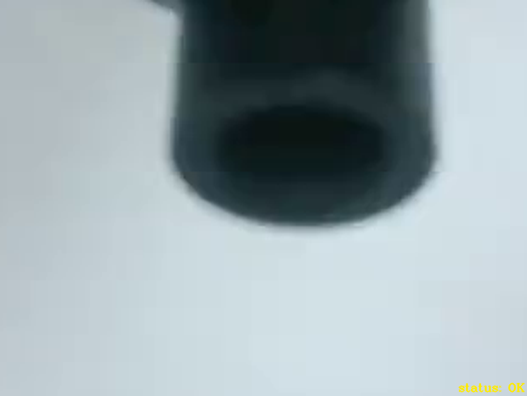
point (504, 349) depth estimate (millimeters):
260
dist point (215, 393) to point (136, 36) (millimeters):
120
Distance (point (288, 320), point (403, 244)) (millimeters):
47
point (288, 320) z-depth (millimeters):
251
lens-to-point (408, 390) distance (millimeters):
255
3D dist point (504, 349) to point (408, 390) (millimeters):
35
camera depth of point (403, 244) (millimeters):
261
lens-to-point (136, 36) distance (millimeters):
260
